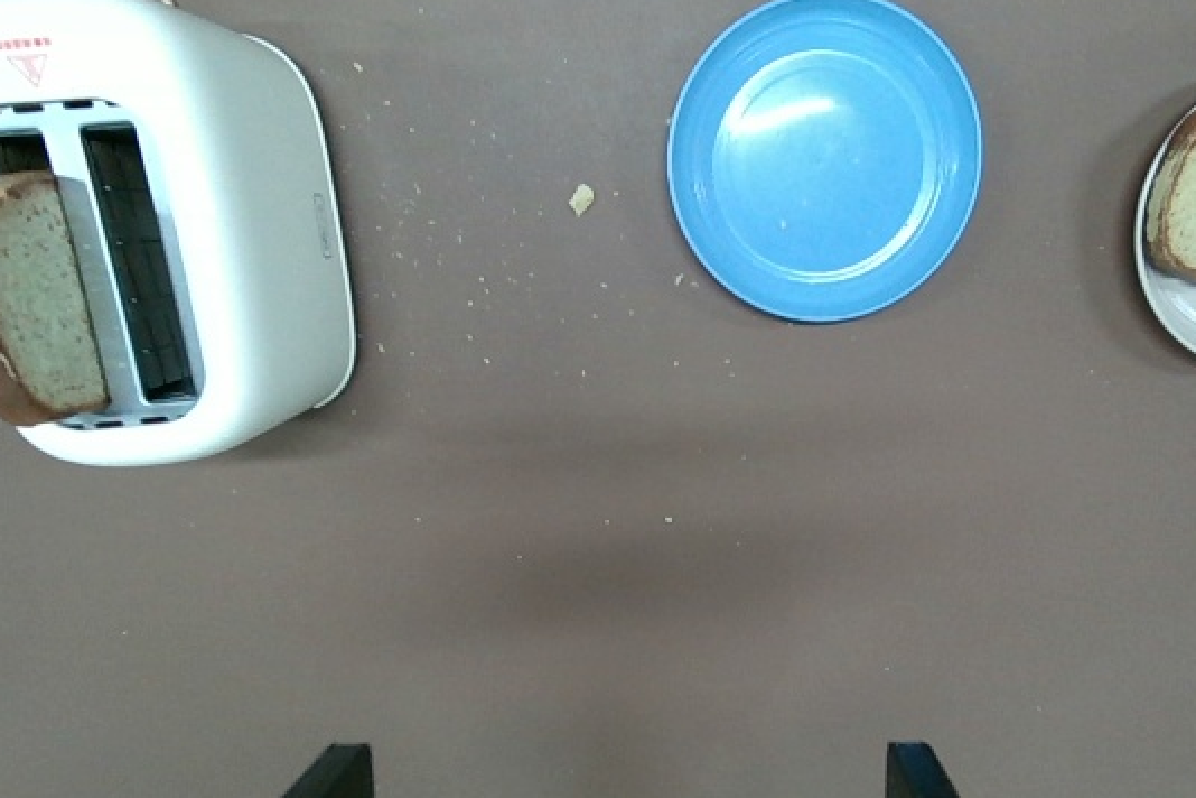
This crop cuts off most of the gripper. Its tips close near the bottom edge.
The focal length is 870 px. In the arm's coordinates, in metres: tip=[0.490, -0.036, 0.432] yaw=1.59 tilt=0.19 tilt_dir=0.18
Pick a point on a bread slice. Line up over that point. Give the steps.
Bread slice: pixel (32, 350)
Where the gripper would land: (651, 351)
Gap right in the image: about -0.262 m
Gap up in the image: about 0.046 m
Image right, in the arm's axes = (cos(yaw), sin(yaw)) = (cos(1.59), sin(1.59)) = (-0.019, 1.000)
Image up, in the arm's axes = (-sin(yaw), cos(yaw)) = (-1.000, -0.019)
Move = gap right * image right + gap up * image up = -0.262 * (-0.019, 1.000) + 0.046 * (-1.000, -0.019) = (-0.041, -0.263) m
Goal = tip + move = (0.490, -0.036) + (-0.041, -0.263) = (0.449, -0.299) m
Length of the move = sqrt((-0.041)^2 + (-0.263)^2) = 0.266 m
Lined up before moving (within 0.02 m)? 0.266 >= 0.02, so no
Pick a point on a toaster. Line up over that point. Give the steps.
Toaster: pixel (175, 126)
Where the gripper would land: (651, 351)
Gap right in the image: about -0.211 m
Gap up in the image: about 0.139 m
Image right, in the arm's axes = (cos(yaw), sin(yaw)) = (cos(1.59), sin(1.59)) = (-0.019, 1.000)
Image up, in the arm's axes = (-sin(yaw), cos(yaw)) = (-1.000, -0.019)
Move = gap right * image right + gap up * image up = -0.211 * (-0.019, 1.000) + 0.139 * (-1.000, -0.019) = (-0.135, -0.214) m
Goal = tip + move = (0.490, -0.036) + (-0.135, -0.214) = (0.355, -0.250) m
Length of the move = sqrt((-0.135)^2 + (-0.214)^2) = 0.253 m
Lined up before moving (within 0.02 m)? 0.253 >= 0.02, so no
